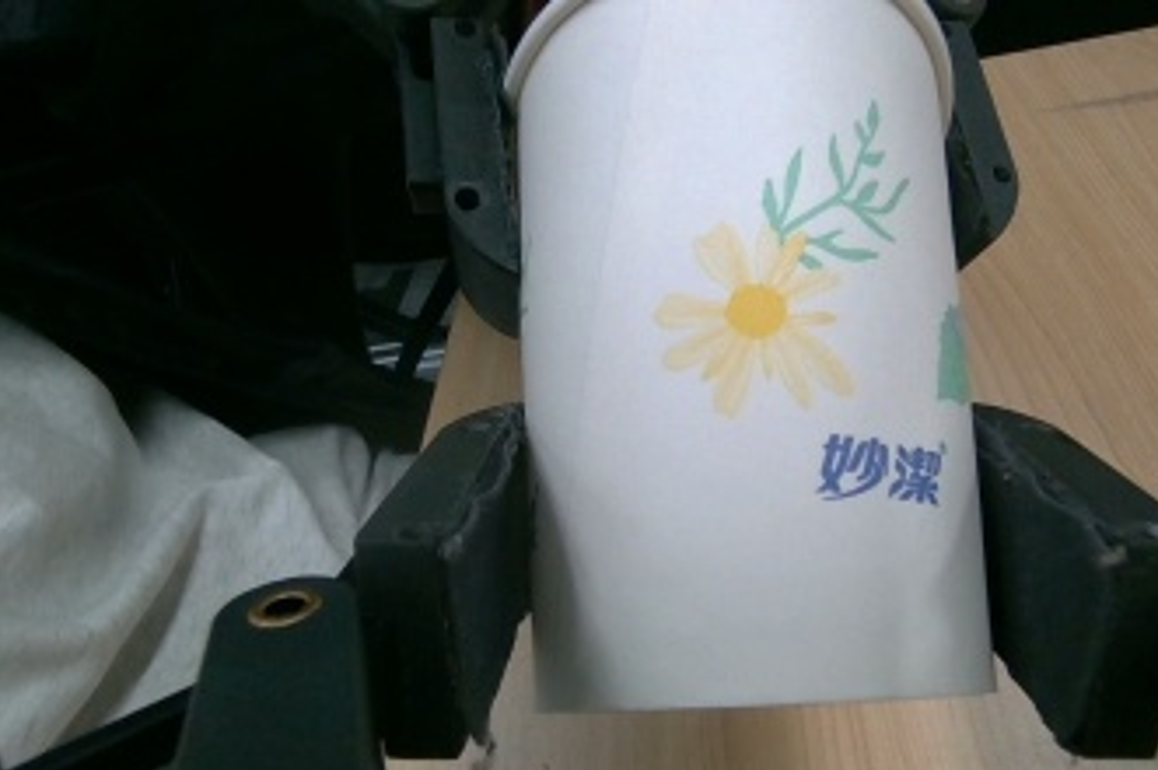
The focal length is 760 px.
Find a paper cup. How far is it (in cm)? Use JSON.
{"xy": [757, 561], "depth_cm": 7.4}
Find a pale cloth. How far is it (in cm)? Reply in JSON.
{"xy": [117, 519], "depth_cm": 23.5}
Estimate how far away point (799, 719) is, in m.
0.21
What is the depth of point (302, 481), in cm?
29.6
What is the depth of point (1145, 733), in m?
0.07
